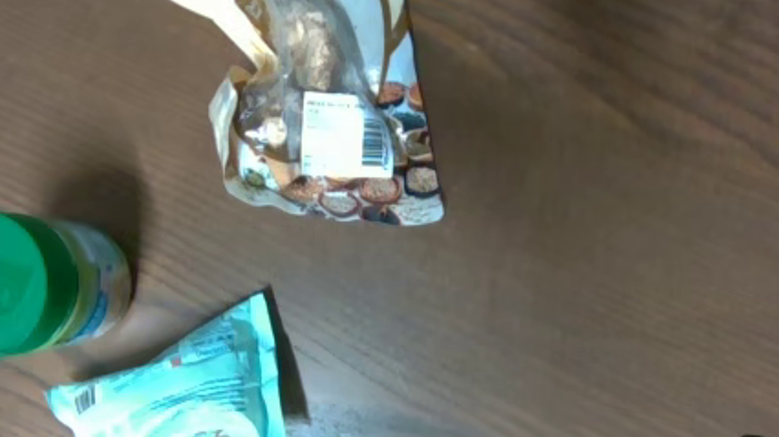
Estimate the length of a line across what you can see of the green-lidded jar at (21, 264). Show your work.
Physical size ≈ 6.1 cm
Endpoints: (21, 214), (21, 353)
Size in pixels = 353 - 214 = 139 px
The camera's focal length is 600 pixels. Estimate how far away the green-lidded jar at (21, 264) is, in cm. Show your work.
Distance = focal length · physical size / size in pixels = 600 · 6.1 / 139 = 26.3 cm
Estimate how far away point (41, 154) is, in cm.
34.5
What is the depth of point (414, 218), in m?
0.311
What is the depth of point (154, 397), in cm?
28.7
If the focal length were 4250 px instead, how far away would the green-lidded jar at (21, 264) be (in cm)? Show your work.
Distance = focal length · physical size / size in pixels = 4250 · 6.1 / 139 = 186.5 cm
